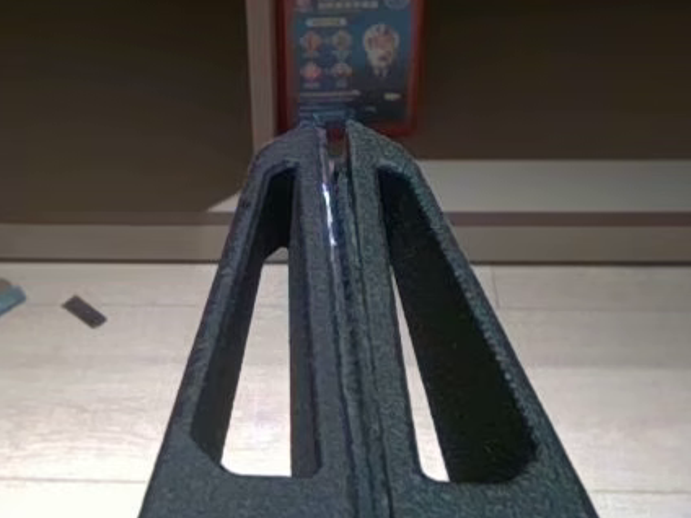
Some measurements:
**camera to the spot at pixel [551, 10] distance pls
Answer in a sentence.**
I'd estimate 1.237 metres.

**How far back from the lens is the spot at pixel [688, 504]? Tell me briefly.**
Looks like 0.894 metres.

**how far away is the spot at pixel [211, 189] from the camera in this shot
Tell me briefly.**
Approximately 1.031 metres.

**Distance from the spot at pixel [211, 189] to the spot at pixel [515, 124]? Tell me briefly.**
About 0.321 metres, straight-line.

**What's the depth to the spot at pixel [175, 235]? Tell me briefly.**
Looks like 1.022 metres.

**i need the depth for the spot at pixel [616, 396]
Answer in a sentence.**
It's 0.964 metres away.

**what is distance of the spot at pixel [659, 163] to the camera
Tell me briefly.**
Estimated at 1.064 metres.

